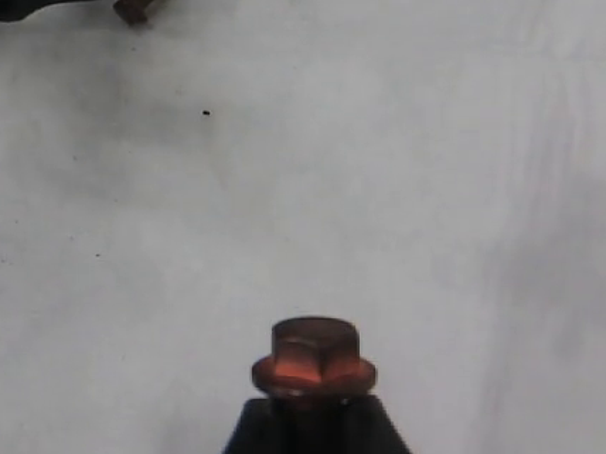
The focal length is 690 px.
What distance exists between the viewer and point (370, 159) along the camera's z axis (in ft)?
1.19

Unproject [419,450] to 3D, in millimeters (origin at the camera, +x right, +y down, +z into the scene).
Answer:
(56, 106, 331)

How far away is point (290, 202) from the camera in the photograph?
36.5 centimetres

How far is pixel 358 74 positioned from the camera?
374 millimetres

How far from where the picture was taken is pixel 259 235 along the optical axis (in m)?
0.36

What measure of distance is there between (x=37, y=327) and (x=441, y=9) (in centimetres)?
27.3

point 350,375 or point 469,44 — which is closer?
point 350,375

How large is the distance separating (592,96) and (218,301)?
21.7 centimetres

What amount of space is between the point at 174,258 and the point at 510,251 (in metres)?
0.17

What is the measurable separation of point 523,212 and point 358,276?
8.7cm

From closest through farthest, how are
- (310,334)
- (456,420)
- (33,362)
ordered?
(310,334), (456,420), (33,362)

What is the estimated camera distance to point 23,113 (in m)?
0.40

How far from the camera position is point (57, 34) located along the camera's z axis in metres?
0.40

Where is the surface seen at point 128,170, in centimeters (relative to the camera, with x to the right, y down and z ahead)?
(-9.5, -3.1, 38.1)

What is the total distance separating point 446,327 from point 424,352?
17mm

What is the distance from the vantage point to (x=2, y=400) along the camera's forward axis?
1.194 ft

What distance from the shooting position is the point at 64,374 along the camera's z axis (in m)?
0.36

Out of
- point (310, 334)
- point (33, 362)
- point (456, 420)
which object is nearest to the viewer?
point (310, 334)

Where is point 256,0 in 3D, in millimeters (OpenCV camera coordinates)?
(-26, -127, 392)

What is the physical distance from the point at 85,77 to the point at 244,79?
92 millimetres

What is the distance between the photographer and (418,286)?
34.7 cm

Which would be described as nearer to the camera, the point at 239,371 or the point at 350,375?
the point at 350,375

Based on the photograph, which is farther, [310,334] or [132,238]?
[132,238]
